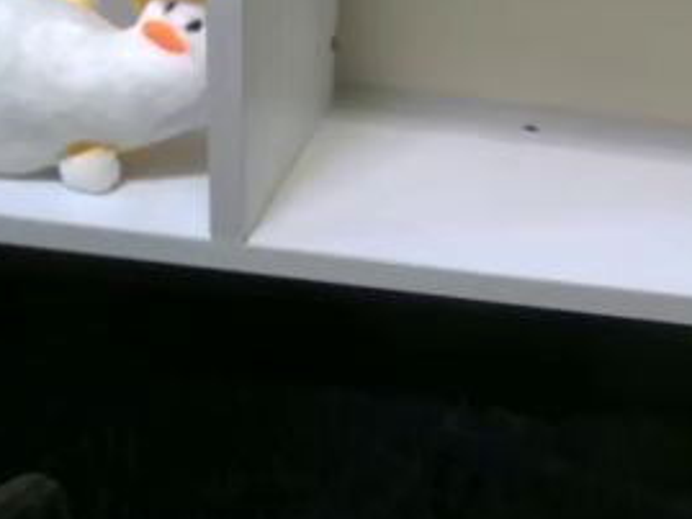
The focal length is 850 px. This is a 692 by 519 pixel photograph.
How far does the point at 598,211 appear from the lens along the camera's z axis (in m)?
0.37

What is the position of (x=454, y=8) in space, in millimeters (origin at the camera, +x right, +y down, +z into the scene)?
(61, -139, 458)

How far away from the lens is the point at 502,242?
334mm

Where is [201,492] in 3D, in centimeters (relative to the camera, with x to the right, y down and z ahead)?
(-5.3, 8.9, 33.6)

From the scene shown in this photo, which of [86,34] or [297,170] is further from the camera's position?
[297,170]

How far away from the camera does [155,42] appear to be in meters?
0.33

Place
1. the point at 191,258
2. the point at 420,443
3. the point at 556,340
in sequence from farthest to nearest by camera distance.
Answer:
the point at 556,340 > the point at 420,443 > the point at 191,258

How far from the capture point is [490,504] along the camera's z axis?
325 mm

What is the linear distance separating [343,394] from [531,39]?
0.733 ft

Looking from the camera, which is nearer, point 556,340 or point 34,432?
point 34,432

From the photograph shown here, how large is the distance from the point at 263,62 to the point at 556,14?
0.21 metres

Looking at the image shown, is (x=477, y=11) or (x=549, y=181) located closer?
(x=549, y=181)

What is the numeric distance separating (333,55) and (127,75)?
0.16 metres

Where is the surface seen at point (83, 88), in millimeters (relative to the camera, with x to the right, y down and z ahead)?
(-95, -64, 329)

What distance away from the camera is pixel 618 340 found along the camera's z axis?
42.4 centimetres

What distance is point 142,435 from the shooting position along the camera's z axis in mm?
365

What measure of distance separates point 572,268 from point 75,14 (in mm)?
215

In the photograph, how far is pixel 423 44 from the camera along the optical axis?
18.53 inches

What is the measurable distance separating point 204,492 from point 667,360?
0.23 meters

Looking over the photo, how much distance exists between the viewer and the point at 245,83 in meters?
0.30

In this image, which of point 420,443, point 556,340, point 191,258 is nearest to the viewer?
point 191,258

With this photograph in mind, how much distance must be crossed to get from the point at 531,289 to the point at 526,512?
0.285 feet

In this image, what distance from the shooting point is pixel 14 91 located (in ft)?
1.08
